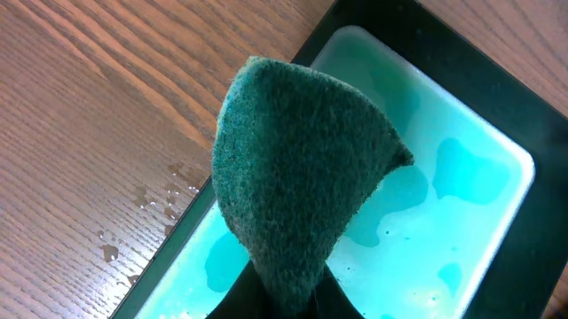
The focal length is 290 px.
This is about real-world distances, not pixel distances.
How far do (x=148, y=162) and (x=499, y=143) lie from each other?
0.752 feet

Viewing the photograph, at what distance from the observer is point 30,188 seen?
6.27 inches

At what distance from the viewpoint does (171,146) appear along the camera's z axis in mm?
172

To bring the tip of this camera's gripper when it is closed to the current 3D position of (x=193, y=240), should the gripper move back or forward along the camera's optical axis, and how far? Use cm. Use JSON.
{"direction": "forward", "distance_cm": 6.9}

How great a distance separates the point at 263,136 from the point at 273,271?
1.30 inches

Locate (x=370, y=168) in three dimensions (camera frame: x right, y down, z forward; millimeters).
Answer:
(22, 2, 76)

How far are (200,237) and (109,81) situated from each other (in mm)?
107

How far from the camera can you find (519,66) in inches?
8.27

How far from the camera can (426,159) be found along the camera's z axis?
0.623 ft

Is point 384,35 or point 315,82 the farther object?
point 384,35

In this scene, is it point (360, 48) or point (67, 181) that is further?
point (360, 48)

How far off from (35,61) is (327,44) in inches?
6.80

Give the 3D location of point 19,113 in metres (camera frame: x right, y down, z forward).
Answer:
(-0.151, -0.026, 0.161)

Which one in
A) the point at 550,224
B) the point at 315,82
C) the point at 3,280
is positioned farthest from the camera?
the point at 550,224

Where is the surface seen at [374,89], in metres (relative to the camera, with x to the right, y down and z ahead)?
(0.057, -0.046, 0.187)

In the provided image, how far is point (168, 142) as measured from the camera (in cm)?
17.1

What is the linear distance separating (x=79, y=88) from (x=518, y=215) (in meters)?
0.290

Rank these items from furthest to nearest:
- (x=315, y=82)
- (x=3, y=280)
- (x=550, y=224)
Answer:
(x=550, y=224) > (x=3, y=280) > (x=315, y=82)

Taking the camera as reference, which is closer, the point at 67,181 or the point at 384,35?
the point at 67,181

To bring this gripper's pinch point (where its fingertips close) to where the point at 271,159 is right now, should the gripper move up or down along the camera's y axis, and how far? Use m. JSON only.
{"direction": "up", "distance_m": 0.034}

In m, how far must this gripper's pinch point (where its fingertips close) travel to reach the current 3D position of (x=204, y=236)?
0.085

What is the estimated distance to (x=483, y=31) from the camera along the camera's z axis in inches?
8.18

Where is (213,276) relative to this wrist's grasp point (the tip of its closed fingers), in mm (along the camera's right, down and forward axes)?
(-41, 34, 70)

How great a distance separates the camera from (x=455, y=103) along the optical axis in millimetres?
193

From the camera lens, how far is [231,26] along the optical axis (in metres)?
0.182

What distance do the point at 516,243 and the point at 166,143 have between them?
23.0 cm

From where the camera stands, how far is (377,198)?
18.4 cm
